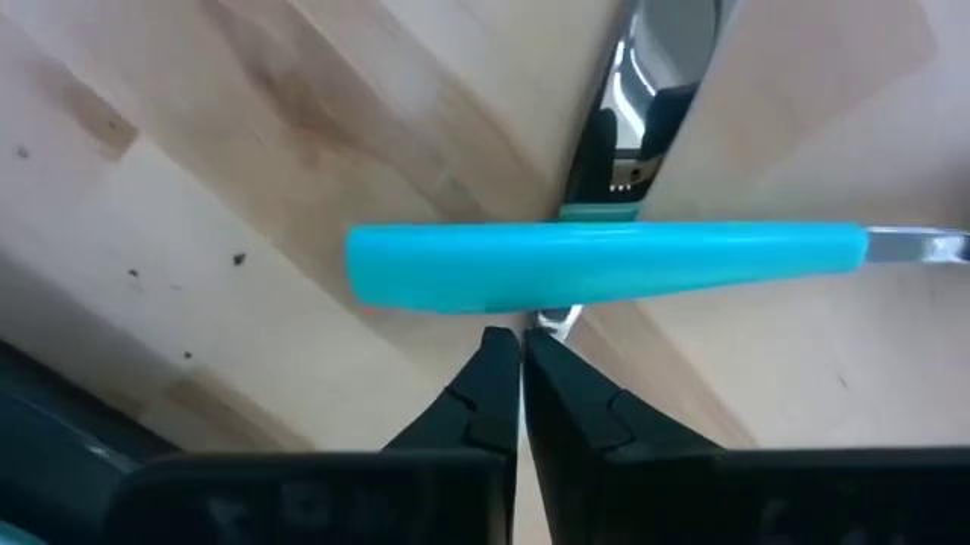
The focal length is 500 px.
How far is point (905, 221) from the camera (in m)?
0.109
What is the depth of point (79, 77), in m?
0.100
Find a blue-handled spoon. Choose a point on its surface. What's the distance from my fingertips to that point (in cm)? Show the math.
Where the fingertips would meet: at (531, 355), depth ~ 10.9 cm
Blue-handled spoon: at (607, 267), depth ~ 9.8 cm
Forward = object depth - fingertip depth = 9.8 - 10.9 = -1.1 cm
Right of the fingertips ~ 1.4 cm
Down from the fingertips ~ -1.9 cm
Distance = sqrt(forward**2 + right**2 + down**2) = sqrt((-1.1)**2 + 1.4**2 + (-1.9)**2) = 2.6 cm
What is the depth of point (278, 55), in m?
0.097
